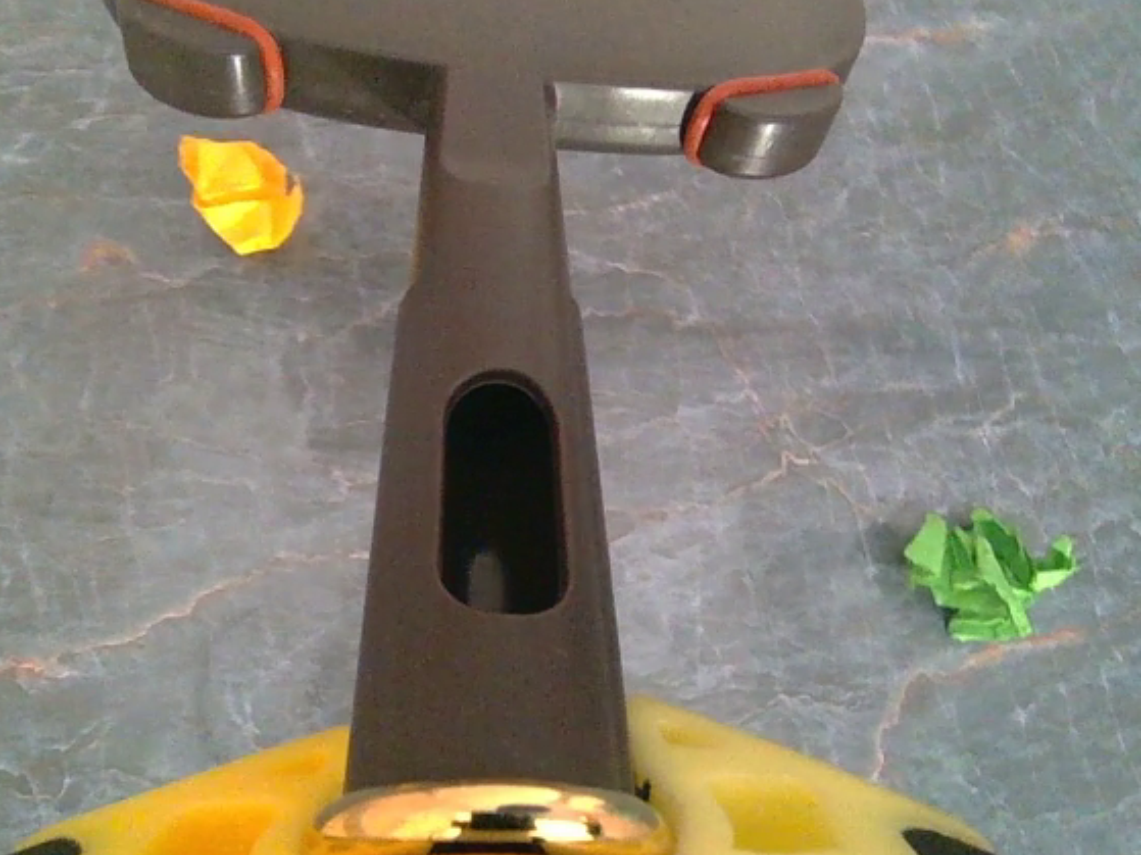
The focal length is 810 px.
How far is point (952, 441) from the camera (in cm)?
32.4
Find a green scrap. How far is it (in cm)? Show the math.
Pixel: (980, 572)
Edges: (964, 639), (1003, 523)
Apparent size = sqrt((1003 - 964)^2 + (639 - 523)^2) = 122 px
True size: about 4.7 cm
Depth = focal length * true size / apparent size = 810 * 4.7 / 122 = 31.2 cm
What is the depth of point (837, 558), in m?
0.309
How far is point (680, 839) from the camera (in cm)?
6.0
